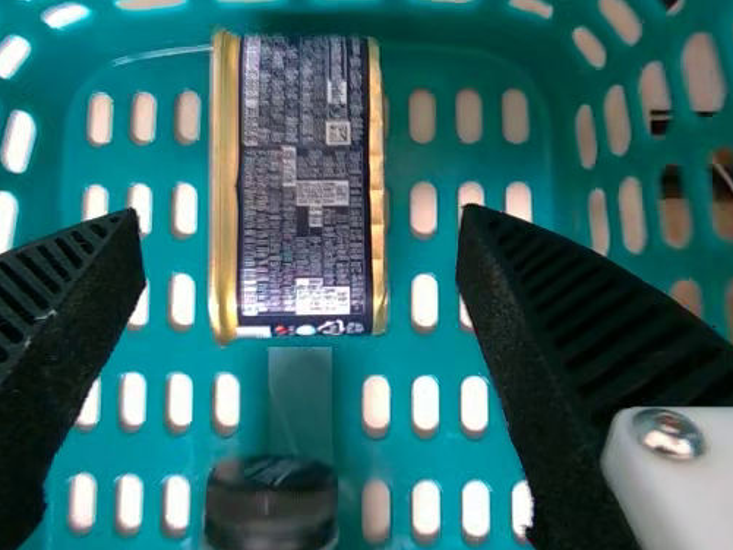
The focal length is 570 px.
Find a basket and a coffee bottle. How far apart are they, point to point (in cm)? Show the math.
Basket: pixel (454, 372), depth ≈ 21.3 cm
Coffee bottle: pixel (272, 508), depth ≈ 16.1 cm
Gap across the image ≈ 6.7 cm
Depth gap = 21.3 - 16.1 = 5.2 cm
Straight-line distance = √(gap across the image² + depth gap²) = √(6.7² + 5.2²) = 8.5 cm
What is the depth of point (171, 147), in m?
0.227
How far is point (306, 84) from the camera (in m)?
0.171
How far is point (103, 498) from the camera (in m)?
0.213
